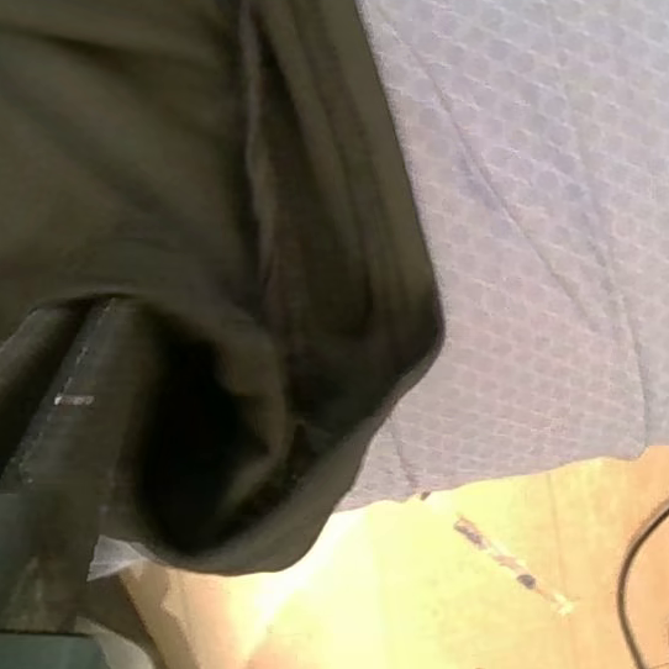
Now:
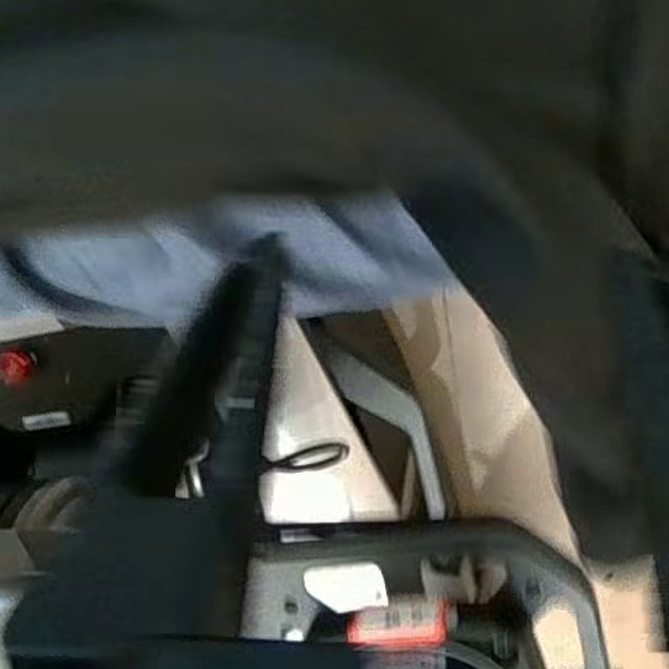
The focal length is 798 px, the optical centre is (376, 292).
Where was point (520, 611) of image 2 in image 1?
out of view
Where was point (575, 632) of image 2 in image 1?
out of view
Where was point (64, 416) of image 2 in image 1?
out of view
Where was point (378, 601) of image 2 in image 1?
out of view
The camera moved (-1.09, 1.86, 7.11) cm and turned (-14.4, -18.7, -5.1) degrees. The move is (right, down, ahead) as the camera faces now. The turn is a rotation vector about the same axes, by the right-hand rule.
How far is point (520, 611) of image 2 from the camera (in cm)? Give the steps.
In image 1: out of view, so can't triangulate
Estimated depth ≈ 31.1 cm
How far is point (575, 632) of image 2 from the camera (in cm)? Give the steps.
In image 1: out of view, so can't triangulate
Estimated depth ≈ 31.3 cm
